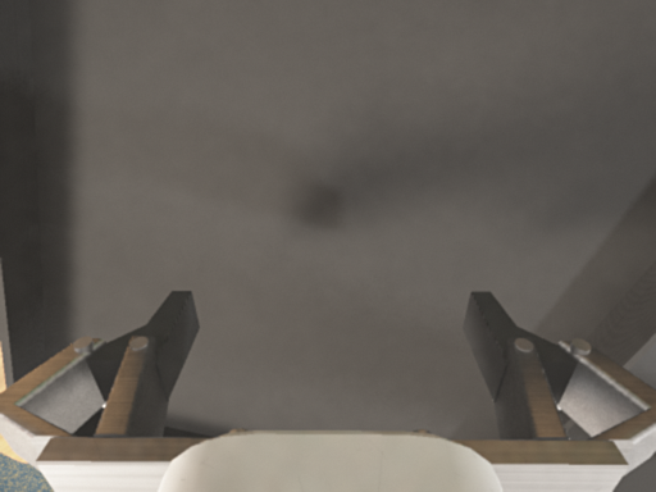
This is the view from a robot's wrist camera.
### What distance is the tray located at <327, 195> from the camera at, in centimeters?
16 centimeters.

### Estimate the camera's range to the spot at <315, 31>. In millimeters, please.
127 millimeters.

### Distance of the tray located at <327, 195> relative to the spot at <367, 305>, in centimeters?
6 centimeters.

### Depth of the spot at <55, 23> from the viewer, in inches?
5 inches.

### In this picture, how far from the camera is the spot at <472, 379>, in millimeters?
204 millimeters.

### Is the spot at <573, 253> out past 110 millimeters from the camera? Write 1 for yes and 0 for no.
1

